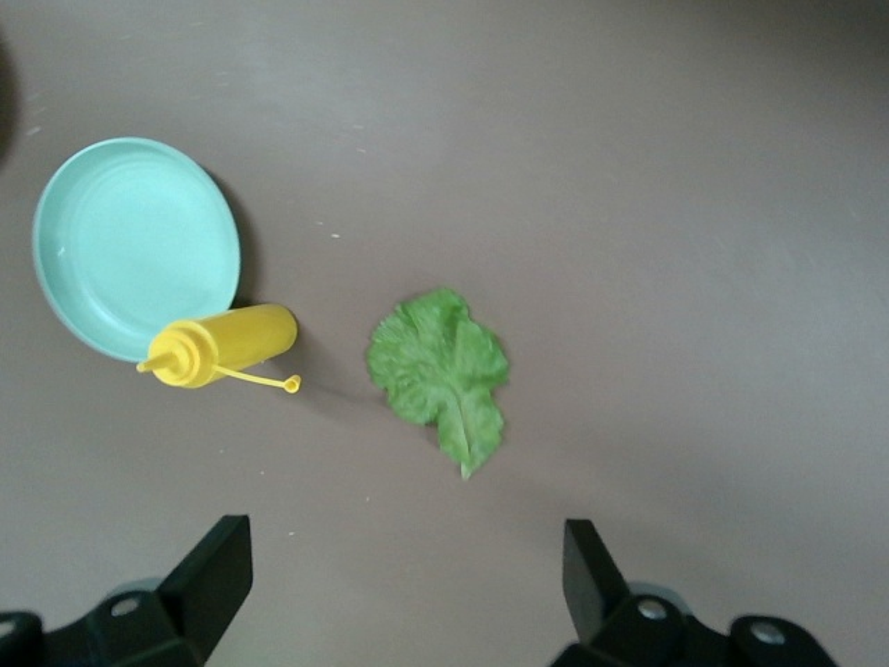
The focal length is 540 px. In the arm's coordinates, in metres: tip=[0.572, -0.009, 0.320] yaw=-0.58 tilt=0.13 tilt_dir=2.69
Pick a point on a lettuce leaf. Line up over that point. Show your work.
Lettuce leaf: pixel (436, 361)
Where the gripper would land: (476, 358)
Offset right in the image: about -0.036 m
Offset up in the image: about -0.004 m
Image right, in the arm's axes = (cos(yaw), sin(yaw)) = (cos(-0.58), sin(-0.58)) = (0.836, -0.548)
Image up, in the arm's axes = (-sin(yaw), cos(yaw)) = (0.548, 0.836)
Move = offset right * image right + offset up * image up = -0.036 * (0.836, -0.548) + (-0.004) * (0.548, 0.836) = (-0.032, 0.016) m
New position = tip + move = (0.572, -0.009) + (-0.032, 0.016) = (0.540, 0.007) m
Length of the move = sqrt((-0.032)^2 + 0.016^2) = 0.036 m
Already lined up (within 0.02 m)? 0.036 >= 0.02, so no
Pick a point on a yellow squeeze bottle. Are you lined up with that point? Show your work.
Yellow squeeze bottle: pixel (202, 350)
Where the gripper would land: (476, 358)
Offset right in the image: about -0.172 m
Offset up in the image: about 0.027 m
Image right, in the arm's axes = (cos(yaw), sin(yaw)) = (cos(-0.58), sin(-0.58)) = (0.836, -0.548)
Image up, in the arm's axes = (-sin(yaw), cos(yaw)) = (0.548, 0.836)
Move = offset right * image right + offset up * image up = -0.172 * (0.836, -0.548) + 0.027 * (0.548, 0.836) = (-0.129, 0.117) m
New position = tip + move = (0.572, -0.009) + (-0.129, 0.117) = (0.443, 0.108) m
Length of the move = sqrt((-0.129)^2 + 0.117^2) = 0.174 m
Lined up (within 0.02 m)? 0.174 >= 0.02, so no
